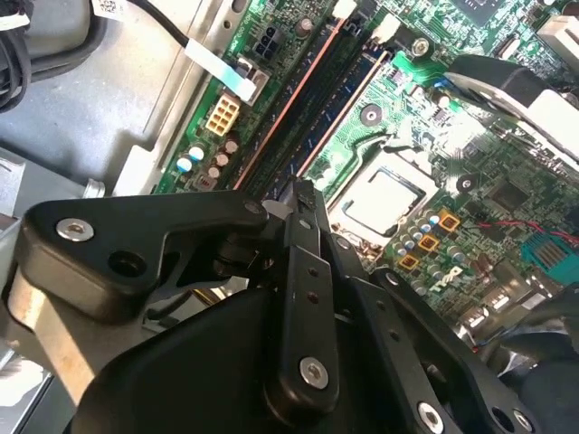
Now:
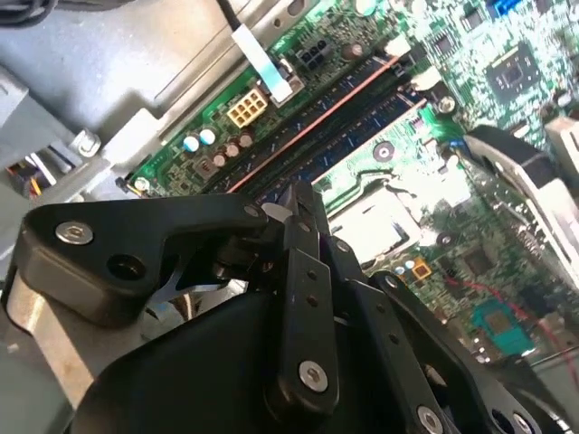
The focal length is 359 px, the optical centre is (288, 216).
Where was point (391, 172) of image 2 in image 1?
[385, 132]
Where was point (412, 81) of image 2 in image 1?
[373, 36]
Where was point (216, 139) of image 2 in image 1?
[206, 153]
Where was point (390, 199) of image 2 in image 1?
[392, 160]
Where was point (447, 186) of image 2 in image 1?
[449, 129]
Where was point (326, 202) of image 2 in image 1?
[329, 183]
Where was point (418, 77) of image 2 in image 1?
[377, 29]
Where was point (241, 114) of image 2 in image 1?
[218, 123]
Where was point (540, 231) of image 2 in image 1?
[547, 150]
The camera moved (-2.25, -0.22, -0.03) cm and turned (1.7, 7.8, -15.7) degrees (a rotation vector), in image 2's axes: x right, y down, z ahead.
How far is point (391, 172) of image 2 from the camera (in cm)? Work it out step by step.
Match in image 1: (385, 132)
Lens distortion: small
Corrected for the turn = (385, 132) rotated by (-1.7, -7.8, 15.7) degrees = (351, 167)
Shift in x = 351 - 391 = -40 px
Pixels from centre = 351 - 288 = 63 px
Depth = (focal length * move right - pixels from centre * move ahead) / shift = (359 * (-2.25) - 63 * (-0.03)) / (-40) = (-807.75 - (-1.89)) / (-40) = -805.86 / (-40) = 20.1 cm
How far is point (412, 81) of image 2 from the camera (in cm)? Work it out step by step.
Match in image 1: (373, 36)
Lens distortion: small
Corrected for the turn = (373, 36) rotated by (-1.7, -7.8, 15.7) degrees = (364, 76)
Shift in x = 364 - 412 = -48 px
Pixels from centre = 364 - 288 = 76 px
Depth = (focal length * move right - pixels from centre * move ahead) / shift = (359 * (-2.25) - 76 * (-0.03)) / (-48) = (-807.75 - (-2.28)) / (-48) = -805.47 / (-48) = 16.8 cm
